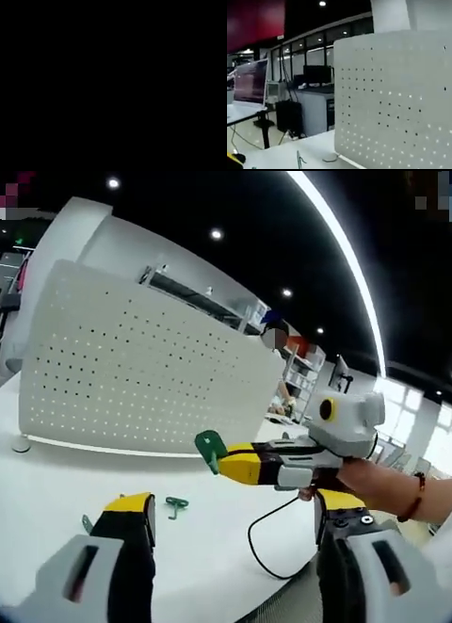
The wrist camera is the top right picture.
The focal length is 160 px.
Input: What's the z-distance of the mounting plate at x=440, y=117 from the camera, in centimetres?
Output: 27.1 centimetres
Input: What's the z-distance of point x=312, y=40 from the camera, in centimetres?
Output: 524.5 centimetres
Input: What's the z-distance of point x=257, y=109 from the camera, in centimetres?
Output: 67.9 centimetres
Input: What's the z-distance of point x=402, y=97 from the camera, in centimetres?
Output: 33.6 centimetres
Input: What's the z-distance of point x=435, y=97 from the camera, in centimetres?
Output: 27.9 centimetres
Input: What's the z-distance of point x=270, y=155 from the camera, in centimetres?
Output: 46.9 centimetres
